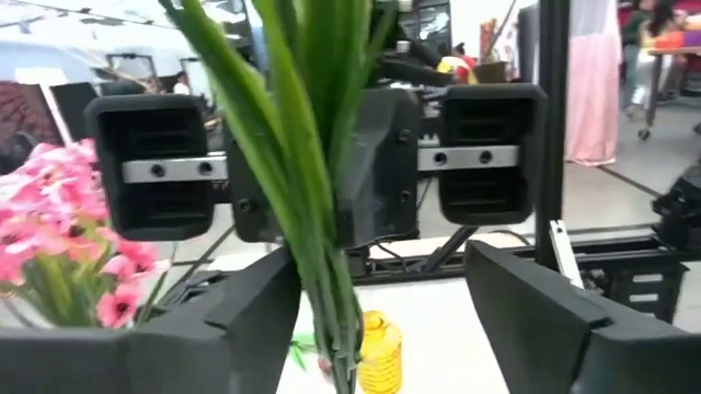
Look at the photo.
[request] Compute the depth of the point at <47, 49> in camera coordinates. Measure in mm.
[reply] 4136 mm
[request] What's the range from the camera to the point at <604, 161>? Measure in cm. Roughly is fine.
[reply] 352 cm
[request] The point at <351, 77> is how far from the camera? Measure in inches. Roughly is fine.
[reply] 3 in
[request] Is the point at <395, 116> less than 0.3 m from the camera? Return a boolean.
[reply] true
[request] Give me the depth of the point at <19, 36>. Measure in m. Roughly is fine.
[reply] 3.99 m
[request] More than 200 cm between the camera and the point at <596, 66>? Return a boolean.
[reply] true
